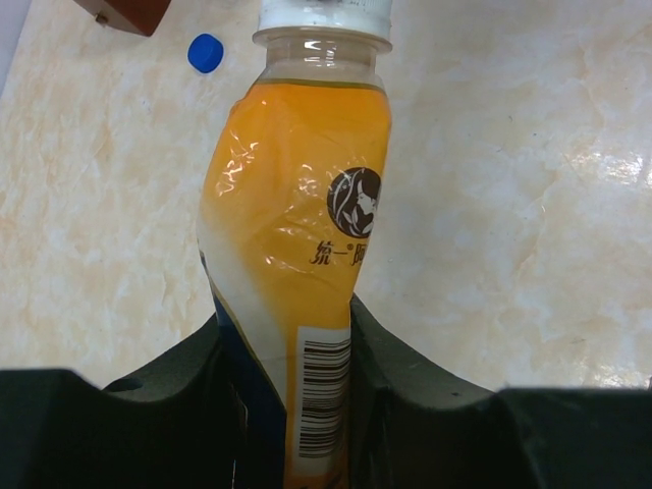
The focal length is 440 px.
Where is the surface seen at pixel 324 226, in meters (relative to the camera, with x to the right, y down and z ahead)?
(0.000, -0.003, 0.082)

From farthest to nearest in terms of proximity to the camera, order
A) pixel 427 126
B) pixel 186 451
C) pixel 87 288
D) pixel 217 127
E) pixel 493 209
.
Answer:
1. pixel 87 288
2. pixel 217 127
3. pixel 427 126
4. pixel 493 209
5. pixel 186 451

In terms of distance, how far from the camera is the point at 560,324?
0.23 meters

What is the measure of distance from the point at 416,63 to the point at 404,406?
10.29 inches

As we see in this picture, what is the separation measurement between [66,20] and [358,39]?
0.55m

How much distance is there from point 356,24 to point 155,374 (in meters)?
0.08

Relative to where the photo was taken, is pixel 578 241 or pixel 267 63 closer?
pixel 267 63

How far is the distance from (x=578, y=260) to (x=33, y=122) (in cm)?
55.8

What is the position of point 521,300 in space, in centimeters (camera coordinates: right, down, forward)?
(10.0, 2.9, 23.5)

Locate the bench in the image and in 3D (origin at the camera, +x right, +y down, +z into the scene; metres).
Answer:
(515, 153), at (0.103, -0.050, 0.248)

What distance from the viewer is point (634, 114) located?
0.23 meters

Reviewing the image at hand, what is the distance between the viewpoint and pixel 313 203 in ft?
0.27

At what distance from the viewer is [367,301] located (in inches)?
10.69

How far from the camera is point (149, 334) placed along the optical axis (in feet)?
1.15

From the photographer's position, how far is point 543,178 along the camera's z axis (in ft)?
0.79

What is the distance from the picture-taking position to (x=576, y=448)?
0.03m

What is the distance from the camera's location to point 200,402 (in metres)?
0.07

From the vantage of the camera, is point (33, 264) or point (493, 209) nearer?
point (493, 209)
